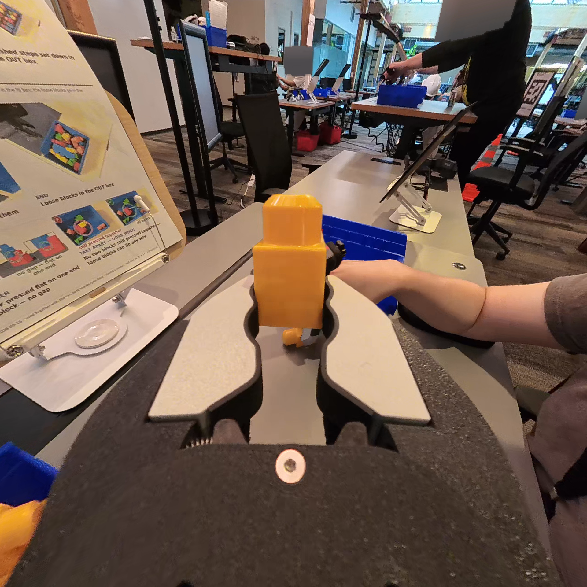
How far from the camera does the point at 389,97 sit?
164.2cm

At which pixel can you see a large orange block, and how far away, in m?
[289,263], 0.106 m

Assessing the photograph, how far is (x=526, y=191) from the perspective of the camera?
180.7cm

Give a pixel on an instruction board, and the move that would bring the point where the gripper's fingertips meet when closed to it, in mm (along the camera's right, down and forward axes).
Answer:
(63, 190), offset (-262, -110, 138)

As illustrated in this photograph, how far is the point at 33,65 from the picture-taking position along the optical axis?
0.848 ft

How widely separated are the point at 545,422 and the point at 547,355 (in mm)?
1519

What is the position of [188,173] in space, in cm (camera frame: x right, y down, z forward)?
(-80.8, -92.3, 189.0)

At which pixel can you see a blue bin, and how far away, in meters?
[365,241], 0.621 meters

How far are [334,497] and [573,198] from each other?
538.9 centimetres

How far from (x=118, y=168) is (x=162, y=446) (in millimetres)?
399

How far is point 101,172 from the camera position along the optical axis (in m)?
0.313

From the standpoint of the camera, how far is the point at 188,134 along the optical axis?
2.252m

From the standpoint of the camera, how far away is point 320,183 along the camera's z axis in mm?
1224

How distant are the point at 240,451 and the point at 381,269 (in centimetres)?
36.0

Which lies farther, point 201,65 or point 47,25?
point 201,65

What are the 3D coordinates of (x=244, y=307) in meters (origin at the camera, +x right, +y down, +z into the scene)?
(-0.020, 0.006, 0.101)

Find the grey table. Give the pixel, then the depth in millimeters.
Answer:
[216, 241], 688 millimeters

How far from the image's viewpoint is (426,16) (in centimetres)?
482.9

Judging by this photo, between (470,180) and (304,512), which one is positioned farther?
(470,180)

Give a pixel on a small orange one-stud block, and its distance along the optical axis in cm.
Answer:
(290, 337), 42.2 cm

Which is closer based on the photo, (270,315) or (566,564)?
(270,315)

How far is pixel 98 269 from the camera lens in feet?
1.026
